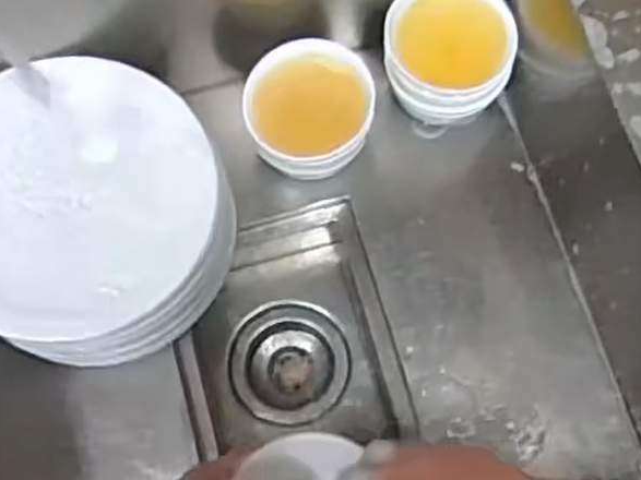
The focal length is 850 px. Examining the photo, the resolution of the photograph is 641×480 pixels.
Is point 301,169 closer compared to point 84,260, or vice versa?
point 84,260

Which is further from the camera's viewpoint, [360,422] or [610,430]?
[360,422]

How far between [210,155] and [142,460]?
0.27 m

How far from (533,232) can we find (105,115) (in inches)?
15.23

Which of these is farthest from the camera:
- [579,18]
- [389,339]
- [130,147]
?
[389,339]

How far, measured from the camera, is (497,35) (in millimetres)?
720

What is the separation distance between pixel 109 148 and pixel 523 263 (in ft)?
1.21

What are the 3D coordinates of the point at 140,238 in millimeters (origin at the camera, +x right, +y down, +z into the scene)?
(-139, -1, 665)

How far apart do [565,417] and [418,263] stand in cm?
18.2

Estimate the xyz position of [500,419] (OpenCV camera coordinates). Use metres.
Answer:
(0.153, 0.153, 0.723)

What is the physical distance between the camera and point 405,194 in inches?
31.11

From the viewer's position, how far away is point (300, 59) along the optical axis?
0.70 metres

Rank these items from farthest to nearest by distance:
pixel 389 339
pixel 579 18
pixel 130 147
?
pixel 389 339
pixel 130 147
pixel 579 18

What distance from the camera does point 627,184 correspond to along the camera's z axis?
0.60 m

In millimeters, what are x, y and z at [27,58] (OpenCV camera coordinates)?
(-238, -148, 700)

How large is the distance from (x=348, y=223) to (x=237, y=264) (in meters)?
0.13

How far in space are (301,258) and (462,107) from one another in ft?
0.74

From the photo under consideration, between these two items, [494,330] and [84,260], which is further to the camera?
[494,330]

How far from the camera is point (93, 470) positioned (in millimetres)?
717

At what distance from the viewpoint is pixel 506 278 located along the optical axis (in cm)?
74.9

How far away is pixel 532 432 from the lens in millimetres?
722

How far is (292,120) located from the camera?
71.4 centimetres

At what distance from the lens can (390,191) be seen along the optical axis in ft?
2.60
